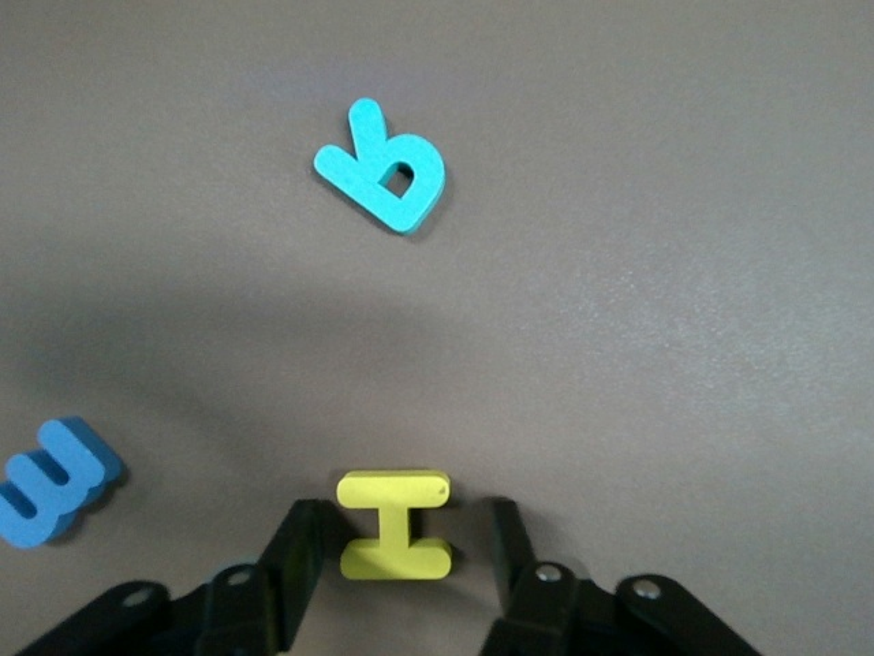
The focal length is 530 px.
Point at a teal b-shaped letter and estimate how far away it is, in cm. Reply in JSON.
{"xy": [381, 167], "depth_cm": 14.7}
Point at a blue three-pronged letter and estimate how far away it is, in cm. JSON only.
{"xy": [53, 480], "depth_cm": 15.1}
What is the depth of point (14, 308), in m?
0.161
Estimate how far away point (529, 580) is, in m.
0.112
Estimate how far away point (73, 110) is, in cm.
16.0
